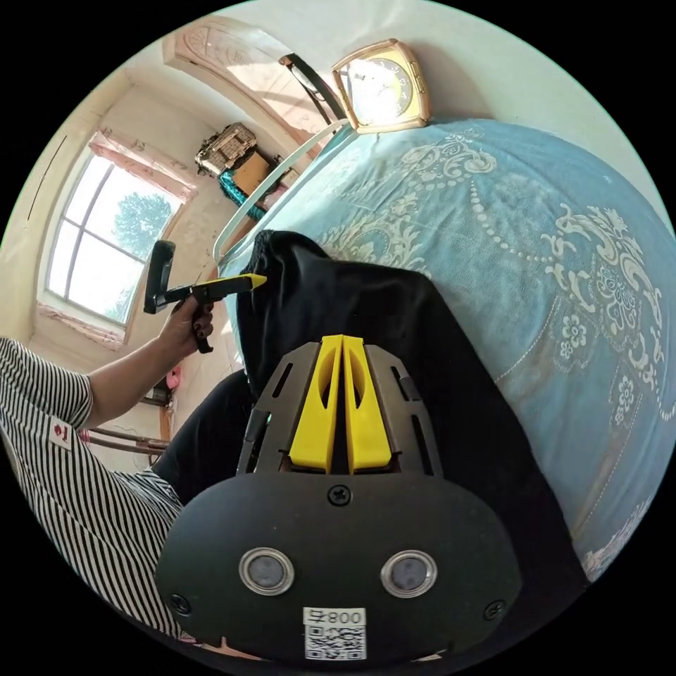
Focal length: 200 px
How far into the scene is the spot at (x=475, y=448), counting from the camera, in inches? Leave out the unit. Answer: 5.8
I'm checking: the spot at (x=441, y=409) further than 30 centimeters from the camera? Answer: Nope.
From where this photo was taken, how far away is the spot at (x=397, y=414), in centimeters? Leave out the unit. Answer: 7.3
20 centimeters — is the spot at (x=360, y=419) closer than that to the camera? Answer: Yep.
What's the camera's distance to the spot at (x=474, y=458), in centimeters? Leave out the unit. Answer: 14.4
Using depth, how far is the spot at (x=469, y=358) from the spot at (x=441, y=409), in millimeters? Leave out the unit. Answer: 61
